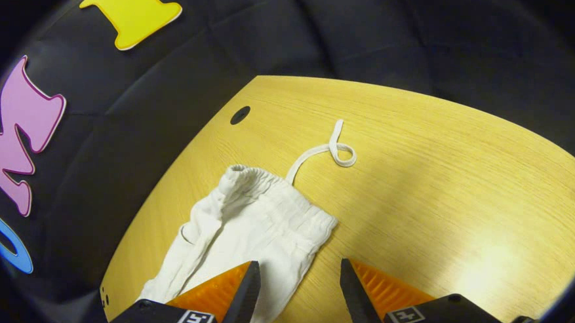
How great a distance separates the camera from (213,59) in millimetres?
446

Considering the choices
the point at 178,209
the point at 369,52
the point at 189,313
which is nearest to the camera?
the point at 189,313

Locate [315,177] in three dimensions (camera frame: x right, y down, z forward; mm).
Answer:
(29, 19, 223)

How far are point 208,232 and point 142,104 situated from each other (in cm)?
37.9

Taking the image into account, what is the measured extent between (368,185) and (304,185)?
69 millimetres

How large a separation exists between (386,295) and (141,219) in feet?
1.811

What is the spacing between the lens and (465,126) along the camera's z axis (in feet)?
0.518

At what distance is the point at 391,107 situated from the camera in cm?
23.2

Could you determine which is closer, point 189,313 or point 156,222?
point 189,313

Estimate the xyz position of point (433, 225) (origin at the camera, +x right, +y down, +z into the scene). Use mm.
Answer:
(115, 56, 130)

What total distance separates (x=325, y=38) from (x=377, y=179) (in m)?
0.505

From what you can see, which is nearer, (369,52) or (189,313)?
(189,313)

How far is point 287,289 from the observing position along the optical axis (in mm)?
145

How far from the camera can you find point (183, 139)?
501 mm

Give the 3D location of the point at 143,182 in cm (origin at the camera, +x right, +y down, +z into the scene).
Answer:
(-38.6, 5.7, 46.6)

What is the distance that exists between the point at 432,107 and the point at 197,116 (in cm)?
50.5

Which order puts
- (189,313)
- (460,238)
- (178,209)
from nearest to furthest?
(189,313) → (460,238) → (178,209)

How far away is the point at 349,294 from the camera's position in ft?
0.307

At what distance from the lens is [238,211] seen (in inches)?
8.38

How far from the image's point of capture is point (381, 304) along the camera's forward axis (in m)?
0.069

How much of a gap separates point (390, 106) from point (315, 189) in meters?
0.150

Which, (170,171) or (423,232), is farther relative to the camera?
(170,171)

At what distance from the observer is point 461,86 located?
371 millimetres
